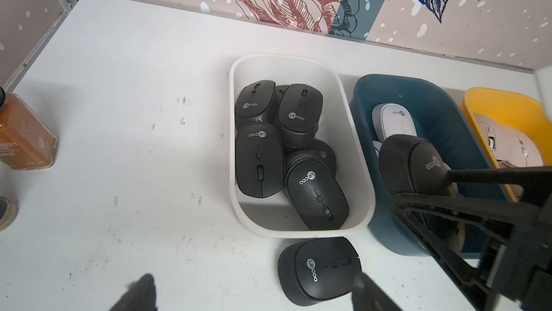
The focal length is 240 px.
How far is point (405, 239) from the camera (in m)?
0.25
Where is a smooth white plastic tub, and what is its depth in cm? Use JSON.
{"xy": [269, 216], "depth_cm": 30.3}
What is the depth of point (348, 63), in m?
0.48
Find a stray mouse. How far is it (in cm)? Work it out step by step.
Pixel: (314, 192)
Endpoints: (292, 204), (335, 179)
Size in the image = sqrt((335 - 292)^2 + (204 - 179)^2) = 50 px
Actual size: about 5.7 cm
Depth = focal length * actual size / size in the image = 240 * 5.7 / 50 = 27.4 cm
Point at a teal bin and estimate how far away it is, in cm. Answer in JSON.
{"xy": [442, 127], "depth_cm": 37.4}
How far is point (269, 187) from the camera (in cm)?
26.4
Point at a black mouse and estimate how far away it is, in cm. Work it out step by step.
Pixel: (259, 164)
Endpoints: (259, 122), (259, 197)
Size in the image = 197 - 122 = 75 px
Actual size: about 8.6 cm
Depth = focal length * actual size / size in the image = 240 * 8.6 / 75 = 27.5 cm
